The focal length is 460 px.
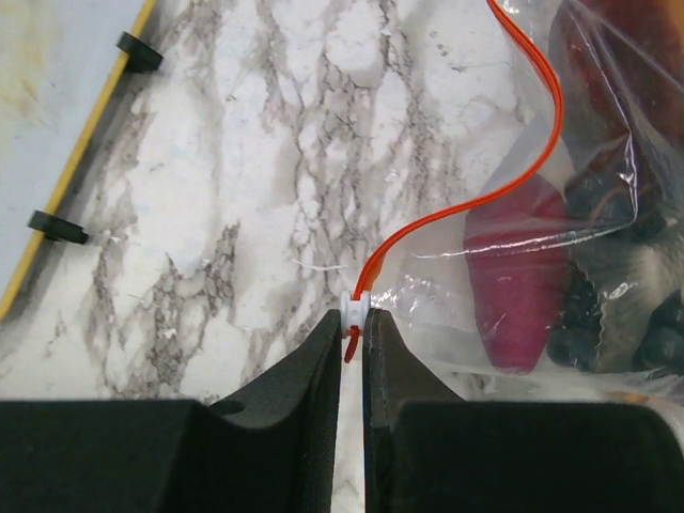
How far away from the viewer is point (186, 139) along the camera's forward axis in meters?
0.369

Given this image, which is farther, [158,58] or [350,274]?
[158,58]

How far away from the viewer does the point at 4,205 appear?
330 mm

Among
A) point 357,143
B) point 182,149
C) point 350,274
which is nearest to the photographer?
point 350,274

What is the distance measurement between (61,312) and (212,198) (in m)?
0.138

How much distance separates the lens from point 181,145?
369 millimetres

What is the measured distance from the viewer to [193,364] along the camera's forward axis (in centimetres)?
32.6

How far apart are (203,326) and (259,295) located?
0.146ft

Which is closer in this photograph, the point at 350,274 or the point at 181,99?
the point at 350,274

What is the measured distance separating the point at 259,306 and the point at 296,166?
0.348 ft

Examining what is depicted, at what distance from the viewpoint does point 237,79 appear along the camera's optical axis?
0.374m

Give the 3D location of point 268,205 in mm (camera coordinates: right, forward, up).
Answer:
(-53, 344, 37)

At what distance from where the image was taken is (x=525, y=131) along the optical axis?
31.4cm

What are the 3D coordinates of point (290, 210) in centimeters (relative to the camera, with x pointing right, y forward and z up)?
(-3.7, 34.0, 3.4)

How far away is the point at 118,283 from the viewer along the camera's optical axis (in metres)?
0.350

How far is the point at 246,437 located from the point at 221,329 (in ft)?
0.988

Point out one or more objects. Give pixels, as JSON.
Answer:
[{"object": "white slider", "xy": [354, 308]}, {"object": "hot dog", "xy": [659, 55]}]

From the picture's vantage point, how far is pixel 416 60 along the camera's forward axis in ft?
1.151
